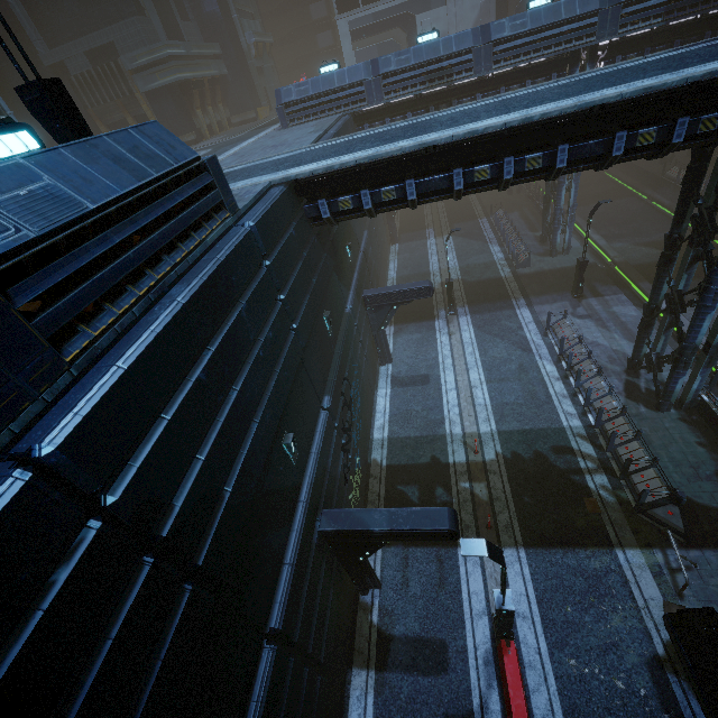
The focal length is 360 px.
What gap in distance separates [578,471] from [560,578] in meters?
4.19

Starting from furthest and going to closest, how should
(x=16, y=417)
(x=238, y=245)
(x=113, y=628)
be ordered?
(x=238, y=245) → (x=113, y=628) → (x=16, y=417)

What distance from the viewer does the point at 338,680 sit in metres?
10.3

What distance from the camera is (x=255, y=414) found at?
24.0ft

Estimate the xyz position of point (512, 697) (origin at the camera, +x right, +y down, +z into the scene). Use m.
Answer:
(3.90, 8.62, 9.15)

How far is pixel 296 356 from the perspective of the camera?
31.1 feet

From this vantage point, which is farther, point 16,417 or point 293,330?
point 293,330

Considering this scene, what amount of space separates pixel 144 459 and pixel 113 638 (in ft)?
6.10

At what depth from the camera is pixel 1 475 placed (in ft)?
10.6

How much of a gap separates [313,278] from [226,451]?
7.03m

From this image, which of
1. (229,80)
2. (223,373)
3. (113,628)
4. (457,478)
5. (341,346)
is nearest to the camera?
(113,628)

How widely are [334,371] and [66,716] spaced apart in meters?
10.1

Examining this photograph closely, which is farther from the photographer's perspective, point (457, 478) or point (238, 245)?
point (457, 478)

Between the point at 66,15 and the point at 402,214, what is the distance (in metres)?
31.7

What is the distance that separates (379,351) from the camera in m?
20.9

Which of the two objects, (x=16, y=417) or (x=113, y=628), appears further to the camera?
(x=113, y=628)

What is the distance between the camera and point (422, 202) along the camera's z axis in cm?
1102

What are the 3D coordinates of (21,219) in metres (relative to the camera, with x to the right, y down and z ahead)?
(-3.79, -1.57, 4.04)

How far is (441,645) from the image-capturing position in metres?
11.0

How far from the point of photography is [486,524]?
526 inches

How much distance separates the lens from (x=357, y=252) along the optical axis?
64.8 ft

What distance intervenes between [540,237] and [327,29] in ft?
153

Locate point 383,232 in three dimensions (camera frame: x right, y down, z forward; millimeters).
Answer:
(2019, -10563, 30047)
